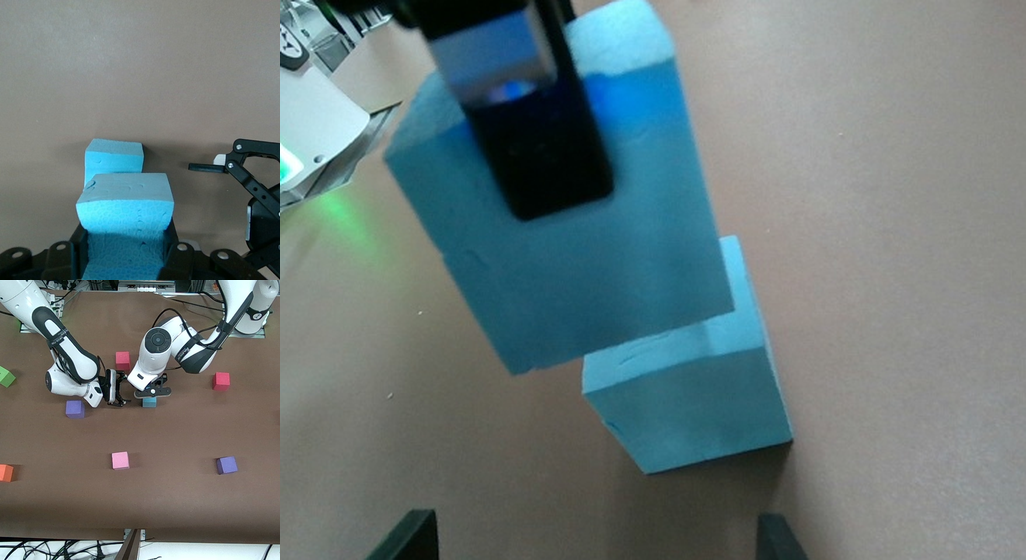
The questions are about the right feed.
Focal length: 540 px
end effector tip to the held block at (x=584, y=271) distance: 80 mm
